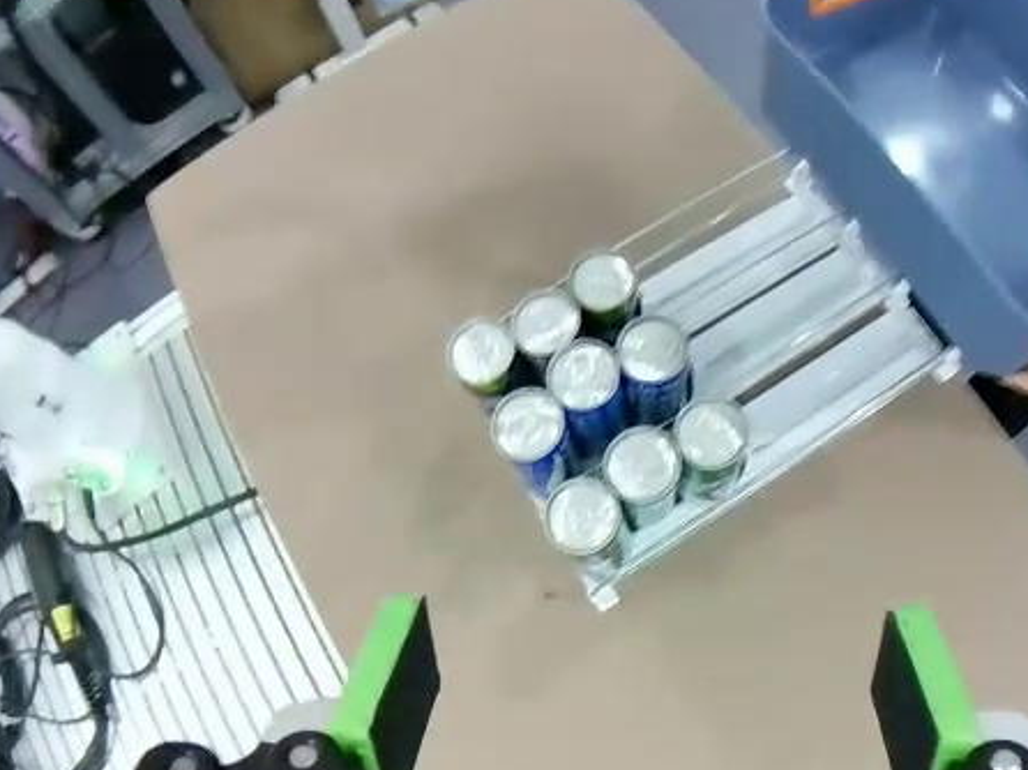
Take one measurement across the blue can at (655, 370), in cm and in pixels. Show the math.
Real size: about 4.7 cm
Edges: (624, 376), (689, 364)
Apparent size = sqrt((689 - 624)^2 + (376 - 364)^2) = 66 px
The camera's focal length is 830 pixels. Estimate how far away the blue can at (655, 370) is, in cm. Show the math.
Depth = focal length * real size / apparent size = 830 * 4.7 / 66 = 59.1 cm
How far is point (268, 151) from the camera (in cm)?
83.7
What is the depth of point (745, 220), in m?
0.78
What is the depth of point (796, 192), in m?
0.78
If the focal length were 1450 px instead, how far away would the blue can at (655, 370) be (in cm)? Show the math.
Depth = focal length * real size / apparent size = 1450 * 4.7 / 66 = 103.3 cm
